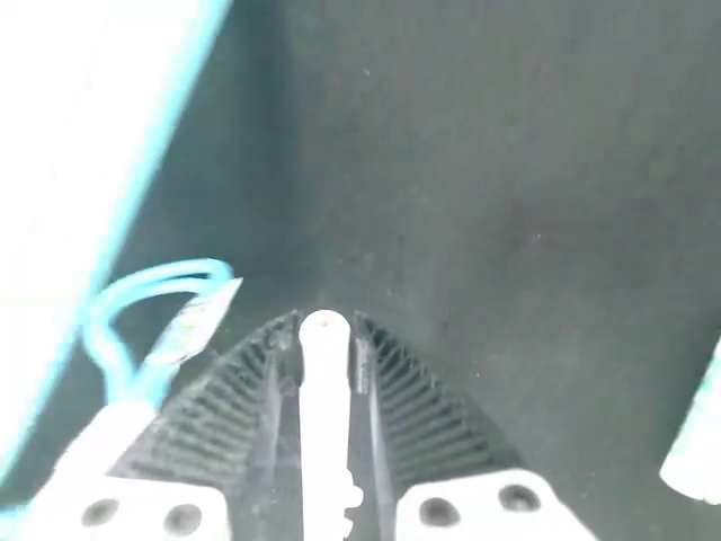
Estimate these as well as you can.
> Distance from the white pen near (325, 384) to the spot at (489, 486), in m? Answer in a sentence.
The segment joining the spot at (489, 486) and the white pen near (325, 384) has a length of 0.057 m.
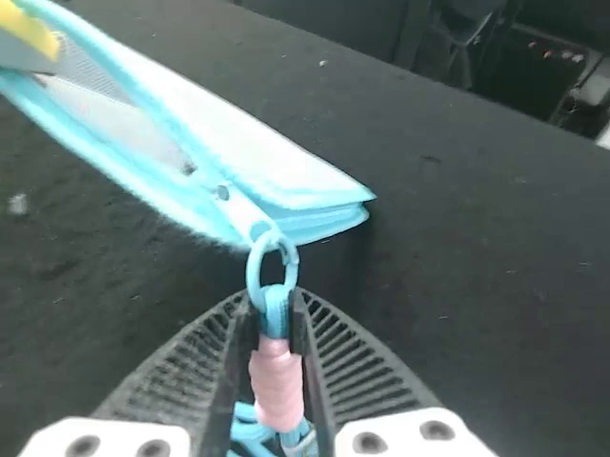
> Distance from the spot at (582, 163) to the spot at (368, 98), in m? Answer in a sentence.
The segment joining the spot at (368, 98) and the spot at (582, 163) has a length of 0.191 m.
